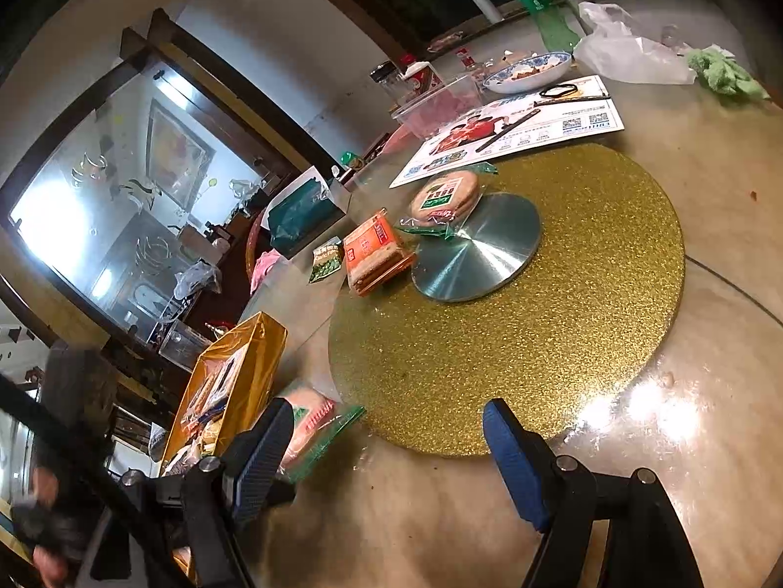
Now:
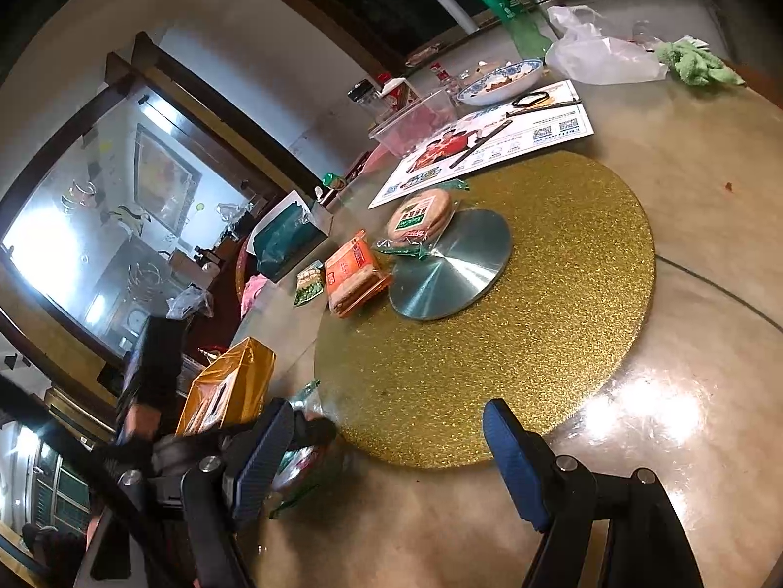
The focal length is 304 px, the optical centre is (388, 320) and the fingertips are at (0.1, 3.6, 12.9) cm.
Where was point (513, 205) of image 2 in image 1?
[542, 192]
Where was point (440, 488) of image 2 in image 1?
[460, 477]
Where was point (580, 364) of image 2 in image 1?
[611, 355]
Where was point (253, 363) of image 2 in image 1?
[264, 338]
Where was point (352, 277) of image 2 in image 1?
[374, 254]
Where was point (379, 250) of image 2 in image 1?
[402, 229]
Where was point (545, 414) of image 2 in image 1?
[575, 405]
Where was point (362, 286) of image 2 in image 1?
[384, 263]
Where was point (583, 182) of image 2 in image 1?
[613, 175]
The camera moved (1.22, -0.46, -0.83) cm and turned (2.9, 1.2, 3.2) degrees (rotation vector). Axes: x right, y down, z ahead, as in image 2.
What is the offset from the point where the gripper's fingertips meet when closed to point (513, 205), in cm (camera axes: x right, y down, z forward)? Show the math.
Match in image 1: (542, 192)
Lens distortion: too large to triangulate
Depth by eye ~ 22.7 cm
Right of the camera ~ 10.5 cm
Down from the camera ~ -9.7 cm
From the fingertips = (right, down, depth) - fingertips = (10.5, -9.7, 22.7) - (0.1, 3.6, 12.9) = (10.4, -13.3, 9.8) cm
Between the fingers? no
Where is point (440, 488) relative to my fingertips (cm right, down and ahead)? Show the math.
Match in image 1: (460, 477)
Lens distortion: too large to triangulate
Depth by eye ~ 16.2 cm
Right of the camera ~ 3.2 cm
Down from the camera ~ 10.1 cm
From the fingertips = (right, down, depth) - fingertips = (3.2, 10.1, 16.2) - (0.1, 3.6, 12.9) = (3.1, 6.5, 3.3) cm
Between the fingers? no
